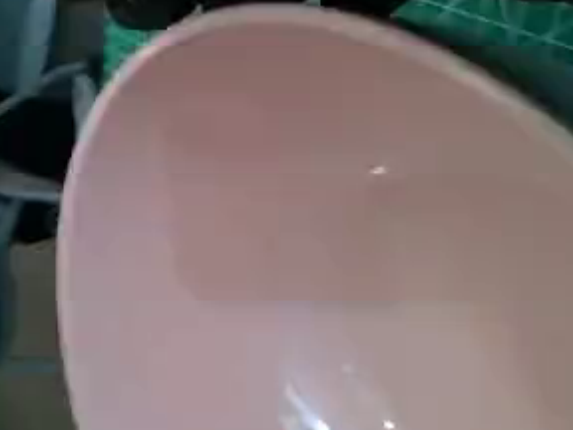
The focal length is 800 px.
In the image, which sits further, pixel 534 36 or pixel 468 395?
pixel 534 36

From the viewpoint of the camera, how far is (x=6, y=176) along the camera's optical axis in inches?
32.22

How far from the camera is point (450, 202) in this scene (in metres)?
0.133

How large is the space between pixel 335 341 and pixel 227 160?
4.7 centimetres

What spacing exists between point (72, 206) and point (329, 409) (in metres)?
0.066

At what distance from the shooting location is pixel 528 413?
0.144m

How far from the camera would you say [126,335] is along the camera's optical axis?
0.148 metres

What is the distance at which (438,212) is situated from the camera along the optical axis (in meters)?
0.136

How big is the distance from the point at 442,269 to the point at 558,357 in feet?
0.070

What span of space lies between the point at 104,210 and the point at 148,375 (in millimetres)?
35

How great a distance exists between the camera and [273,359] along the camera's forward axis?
161 mm

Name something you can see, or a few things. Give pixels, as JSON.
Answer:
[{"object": "bowl", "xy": [373, 331]}]

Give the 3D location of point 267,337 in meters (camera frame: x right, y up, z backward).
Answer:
(-0.004, -0.023, -0.159)

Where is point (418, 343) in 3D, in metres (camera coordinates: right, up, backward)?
(0.023, -0.023, -0.155)

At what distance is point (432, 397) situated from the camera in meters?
0.157

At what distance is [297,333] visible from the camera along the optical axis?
160 mm
